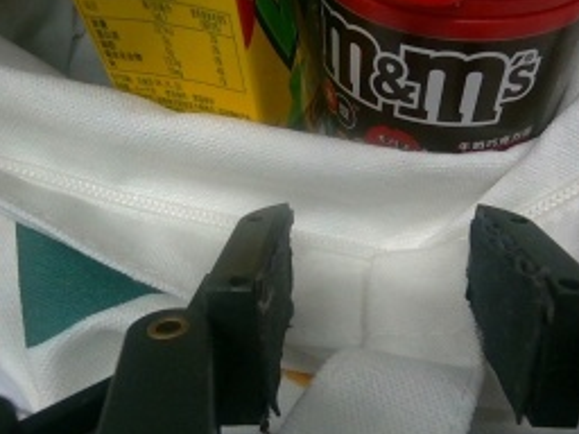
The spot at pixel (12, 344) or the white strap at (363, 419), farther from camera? The spot at pixel (12, 344)
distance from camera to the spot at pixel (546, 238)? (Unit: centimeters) 7.7cm
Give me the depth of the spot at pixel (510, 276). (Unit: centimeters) 7.4cm
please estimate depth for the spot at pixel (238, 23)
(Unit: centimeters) 10.4cm
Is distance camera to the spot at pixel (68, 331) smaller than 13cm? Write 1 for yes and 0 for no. 1
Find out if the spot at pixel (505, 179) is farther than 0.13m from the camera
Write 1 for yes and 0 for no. 0
